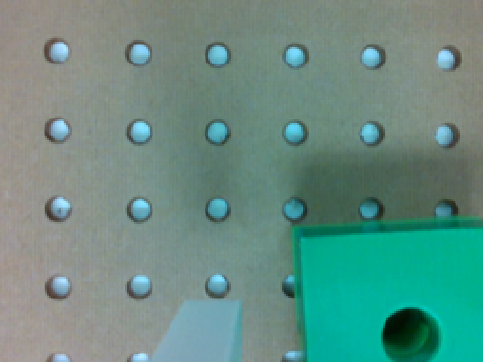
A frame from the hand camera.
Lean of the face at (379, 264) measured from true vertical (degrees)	89
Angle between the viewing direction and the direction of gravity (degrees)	3
